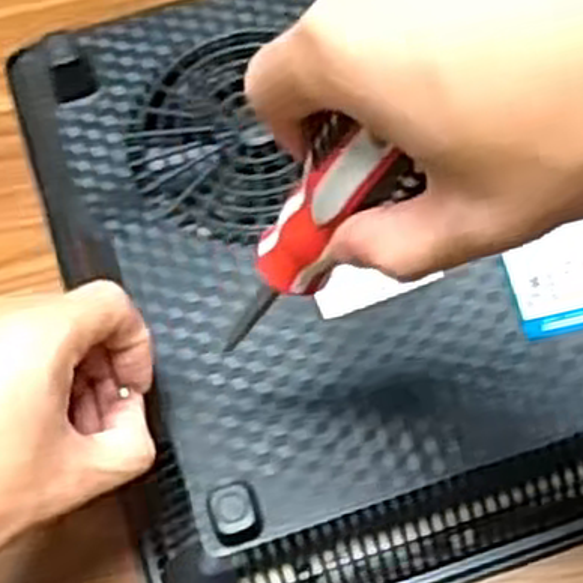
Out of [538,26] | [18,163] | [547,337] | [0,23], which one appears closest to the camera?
[538,26]

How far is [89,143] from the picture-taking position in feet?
1.813

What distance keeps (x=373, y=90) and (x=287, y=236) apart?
0.099m

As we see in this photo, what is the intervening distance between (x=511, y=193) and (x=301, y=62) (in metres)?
0.055

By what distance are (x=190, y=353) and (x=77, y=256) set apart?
0.312 ft

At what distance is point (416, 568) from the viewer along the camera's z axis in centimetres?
45.9

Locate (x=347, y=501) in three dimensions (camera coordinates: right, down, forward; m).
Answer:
(0.023, 0.086, 0.444)

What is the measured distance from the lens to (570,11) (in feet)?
0.702

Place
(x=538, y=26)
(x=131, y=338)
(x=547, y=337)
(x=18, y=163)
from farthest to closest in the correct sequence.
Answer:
1. (x=18, y=163)
2. (x=547, y=337)
3. (x=131, y=338)
4. (x=538, y=26)

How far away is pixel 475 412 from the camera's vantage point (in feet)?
1.498

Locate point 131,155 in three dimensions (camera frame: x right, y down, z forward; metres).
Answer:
(-0.077, -0.065, 0.545)

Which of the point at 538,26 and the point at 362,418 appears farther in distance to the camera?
the point at 362,418

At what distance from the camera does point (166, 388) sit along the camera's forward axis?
18.66 inches

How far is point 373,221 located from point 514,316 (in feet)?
0.699

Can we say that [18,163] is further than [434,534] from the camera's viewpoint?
Yes

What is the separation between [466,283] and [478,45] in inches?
10.63

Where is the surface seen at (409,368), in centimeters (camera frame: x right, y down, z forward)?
(5.1, 3.3, 47.0)

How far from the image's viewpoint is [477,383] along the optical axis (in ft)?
1.516

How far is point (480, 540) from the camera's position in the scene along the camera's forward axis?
46.1cm

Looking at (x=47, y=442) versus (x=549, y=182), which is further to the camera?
(x=47, y=442)

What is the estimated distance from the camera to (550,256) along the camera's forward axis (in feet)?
1.587

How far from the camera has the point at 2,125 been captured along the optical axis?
0.607m

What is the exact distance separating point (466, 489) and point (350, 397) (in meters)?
0.063
